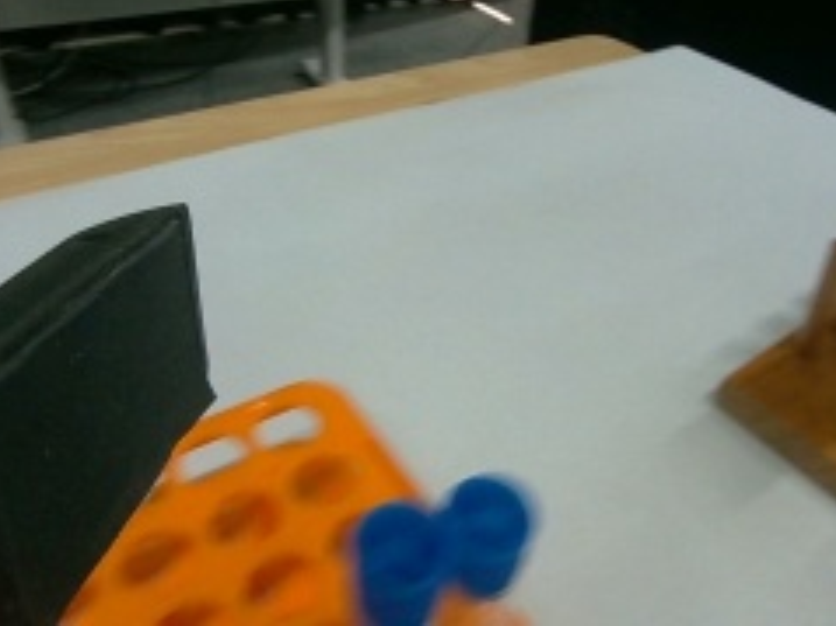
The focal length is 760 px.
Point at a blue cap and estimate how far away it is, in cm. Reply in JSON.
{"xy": [404, 561], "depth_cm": 11.8}
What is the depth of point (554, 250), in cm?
40.2
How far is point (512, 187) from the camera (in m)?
0.45
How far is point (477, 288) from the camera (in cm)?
36.7
